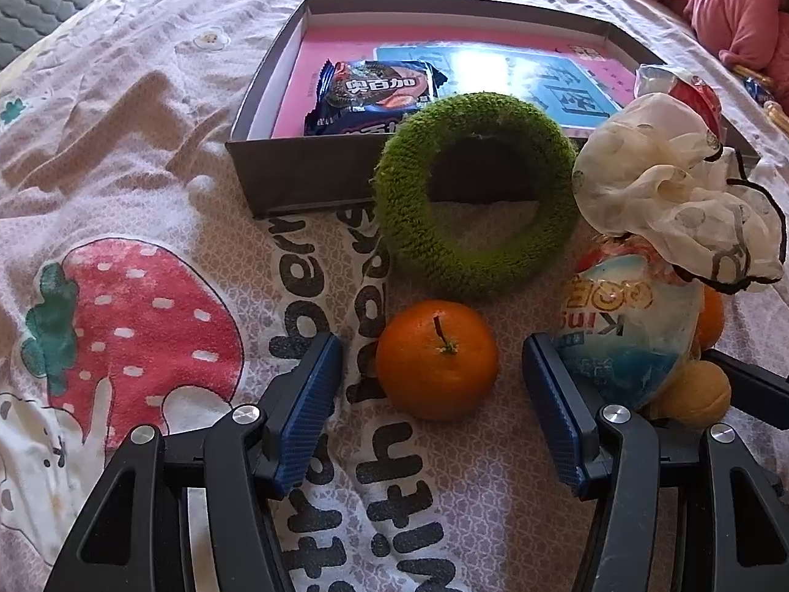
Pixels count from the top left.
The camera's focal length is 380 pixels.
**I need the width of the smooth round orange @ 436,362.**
0.036 m

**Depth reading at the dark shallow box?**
0.142 m

